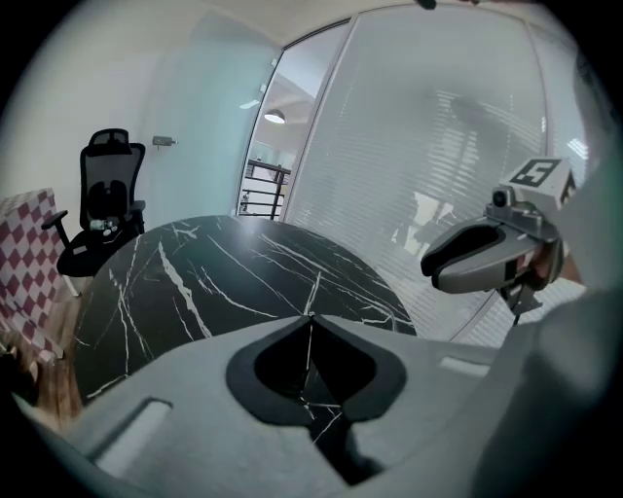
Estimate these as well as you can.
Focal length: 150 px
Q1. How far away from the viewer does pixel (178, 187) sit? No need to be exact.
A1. Roughly 102 cm from the viewpoint.

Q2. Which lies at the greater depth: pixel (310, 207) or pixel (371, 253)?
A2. Pixel (310, 207) is the farther one.

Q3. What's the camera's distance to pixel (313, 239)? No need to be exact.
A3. That's 61 cm.

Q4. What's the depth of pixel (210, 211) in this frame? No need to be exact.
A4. Around 137 cm.

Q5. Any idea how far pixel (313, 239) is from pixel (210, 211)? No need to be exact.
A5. 137 cm

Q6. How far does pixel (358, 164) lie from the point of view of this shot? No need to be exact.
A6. I'd say 60 cm.

